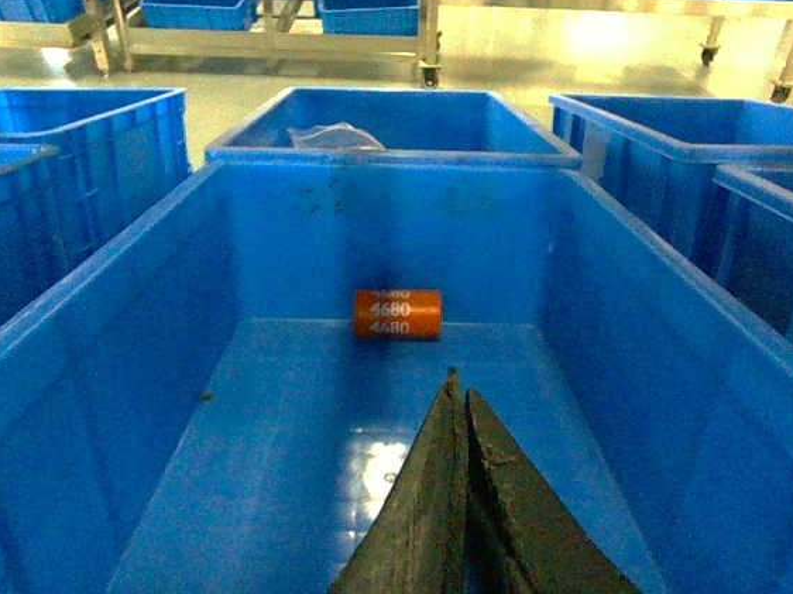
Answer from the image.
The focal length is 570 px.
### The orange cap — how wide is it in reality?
0.043 metres

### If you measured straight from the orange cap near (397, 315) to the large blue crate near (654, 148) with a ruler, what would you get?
0.317 metres

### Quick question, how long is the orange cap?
0.077 metres

